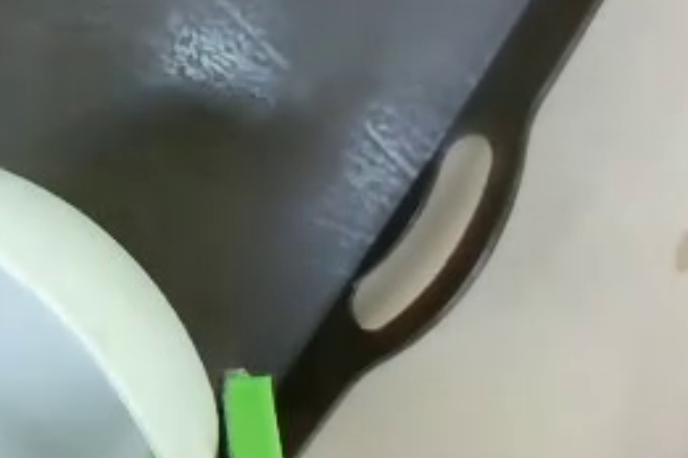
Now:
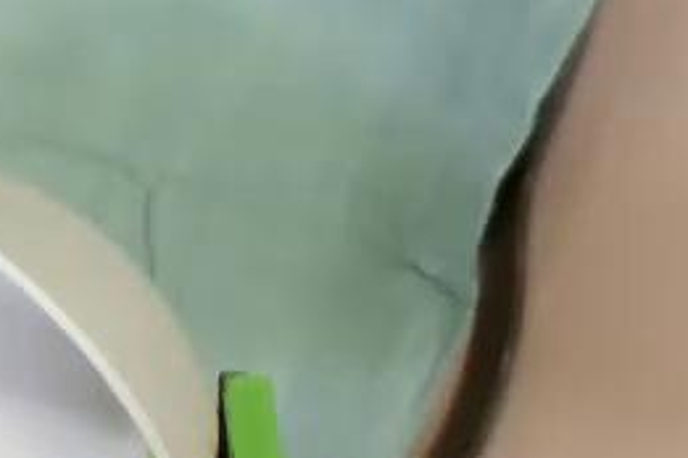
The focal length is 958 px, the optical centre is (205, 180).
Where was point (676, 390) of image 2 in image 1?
[586, 297]
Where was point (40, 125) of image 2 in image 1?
[204, 3]
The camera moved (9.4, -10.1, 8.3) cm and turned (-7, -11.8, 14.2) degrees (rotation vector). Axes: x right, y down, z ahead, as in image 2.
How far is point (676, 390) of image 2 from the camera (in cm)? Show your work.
Match in image 1: (586, 297)
Lens distortion: too large to triangulate
Depth by eye: about 23.9 cm
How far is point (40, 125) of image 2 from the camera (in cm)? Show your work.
Match in image 1: (204, 3)
Lens distortion: small
Corrected for the turn = (204, 3) rotated by (7, 11.8, -14.2) degrees = (344, -144)
Parallax in x = 344 - 40 = 304 px
Pixels from centre = 344 - 205 = 139 px
Depth = (focal length * move right - pixels from centre * move ahead) / parallax = (958 * 9.4 - 139 * 8.3) / 304 = (9005.2 - 1153.7) / 304 = 7851.5 / 304 = 25.8 cm
